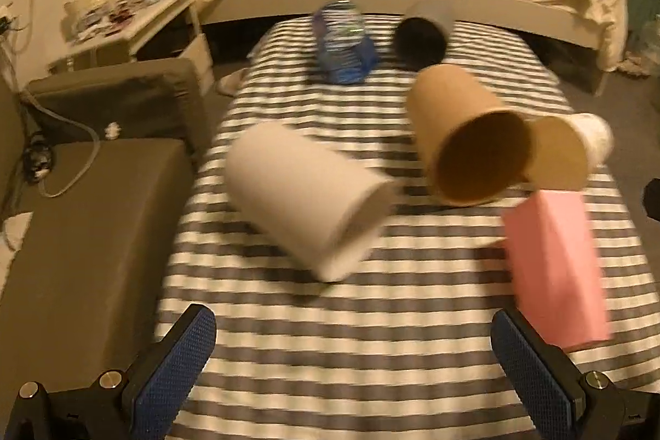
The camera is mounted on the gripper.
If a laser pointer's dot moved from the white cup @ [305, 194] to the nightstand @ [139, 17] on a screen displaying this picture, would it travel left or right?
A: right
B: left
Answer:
B
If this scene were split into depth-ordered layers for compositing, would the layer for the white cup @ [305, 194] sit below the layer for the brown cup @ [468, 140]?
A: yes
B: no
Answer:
B
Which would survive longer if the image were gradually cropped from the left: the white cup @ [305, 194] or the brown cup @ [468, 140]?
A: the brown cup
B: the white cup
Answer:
A
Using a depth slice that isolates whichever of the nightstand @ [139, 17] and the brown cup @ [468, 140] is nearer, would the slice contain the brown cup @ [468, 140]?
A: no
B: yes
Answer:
B
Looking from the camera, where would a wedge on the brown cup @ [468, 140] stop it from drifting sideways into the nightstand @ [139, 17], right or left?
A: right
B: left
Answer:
B
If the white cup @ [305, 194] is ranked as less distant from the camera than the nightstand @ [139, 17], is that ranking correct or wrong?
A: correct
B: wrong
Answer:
A
